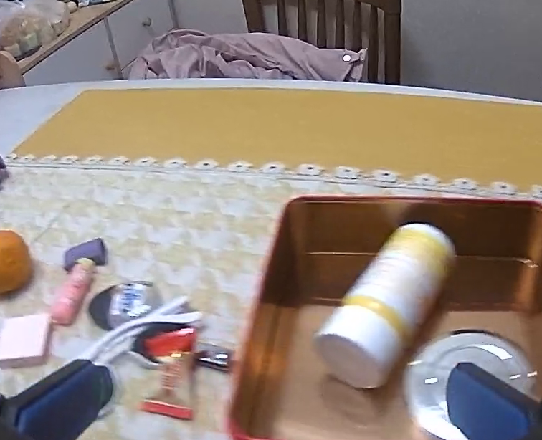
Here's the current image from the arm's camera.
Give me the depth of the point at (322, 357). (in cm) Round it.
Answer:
30 centimeters
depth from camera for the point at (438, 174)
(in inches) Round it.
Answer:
18 inches
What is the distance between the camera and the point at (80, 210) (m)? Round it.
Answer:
0.50 meters
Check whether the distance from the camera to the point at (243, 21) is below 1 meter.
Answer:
no
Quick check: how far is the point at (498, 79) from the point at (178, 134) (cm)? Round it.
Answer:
94 centimeters
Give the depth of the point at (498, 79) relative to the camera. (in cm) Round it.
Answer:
120 centimeters
